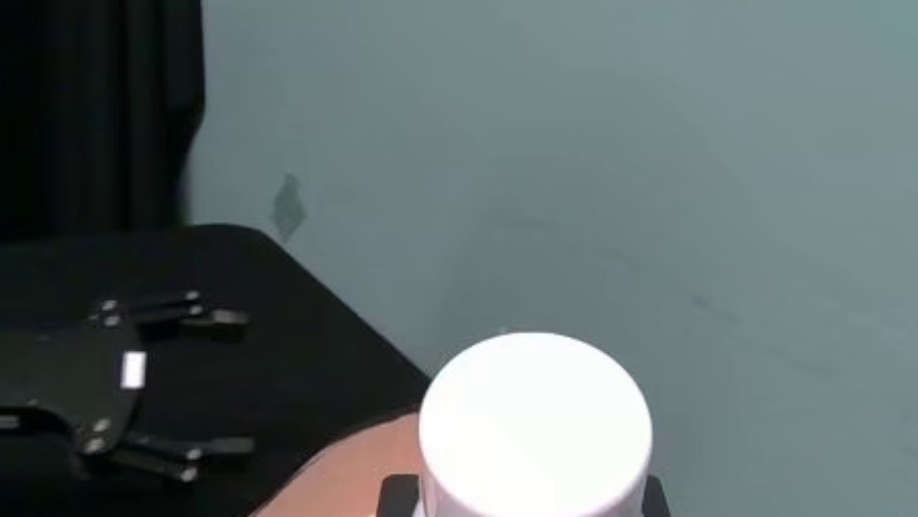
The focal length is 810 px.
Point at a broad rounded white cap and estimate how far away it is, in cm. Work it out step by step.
Pixel: (563, 505)
Edges: (424, 468), (647, 468)
Apparent size = 647 - 424 = 223 px
Physical size ~ 3.2 cm
Depth = focal length * physical size / apparent size = 810 * 3.2 / 223 = 11.6 cm
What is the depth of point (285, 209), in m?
0.853
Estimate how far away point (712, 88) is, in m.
0.443
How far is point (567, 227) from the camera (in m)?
0.542
